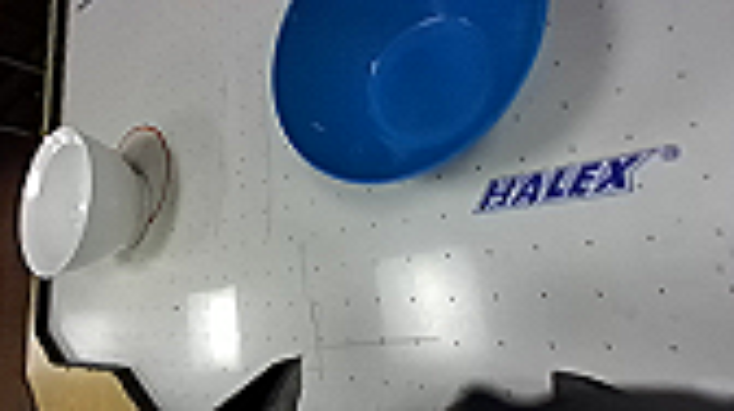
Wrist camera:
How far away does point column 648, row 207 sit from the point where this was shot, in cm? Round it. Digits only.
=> 19
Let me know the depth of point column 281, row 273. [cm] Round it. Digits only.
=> 32
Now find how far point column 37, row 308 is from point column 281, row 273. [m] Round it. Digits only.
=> 0.48
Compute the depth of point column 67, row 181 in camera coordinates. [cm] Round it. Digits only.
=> 46
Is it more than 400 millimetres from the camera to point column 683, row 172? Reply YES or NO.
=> NO.
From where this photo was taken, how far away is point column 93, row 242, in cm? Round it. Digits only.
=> 38
